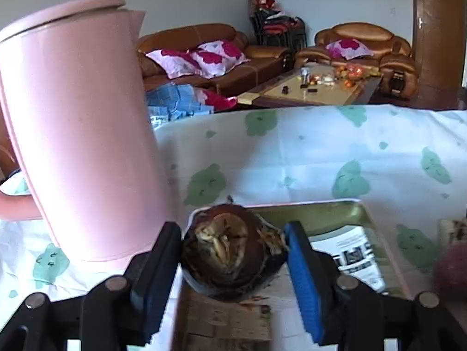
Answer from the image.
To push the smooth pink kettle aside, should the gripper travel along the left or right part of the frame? left
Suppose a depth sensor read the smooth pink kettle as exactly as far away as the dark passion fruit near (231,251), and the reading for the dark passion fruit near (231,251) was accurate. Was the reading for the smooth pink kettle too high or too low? too low
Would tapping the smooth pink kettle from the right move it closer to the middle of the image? no
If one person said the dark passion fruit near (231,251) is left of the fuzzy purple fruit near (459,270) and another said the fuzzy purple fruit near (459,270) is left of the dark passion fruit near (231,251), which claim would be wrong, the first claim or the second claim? the second claim
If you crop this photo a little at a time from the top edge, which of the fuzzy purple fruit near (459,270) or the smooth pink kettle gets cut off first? the smooth pink kettle
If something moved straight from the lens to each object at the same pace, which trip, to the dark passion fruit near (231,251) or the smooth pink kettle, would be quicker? the dark passion fruit
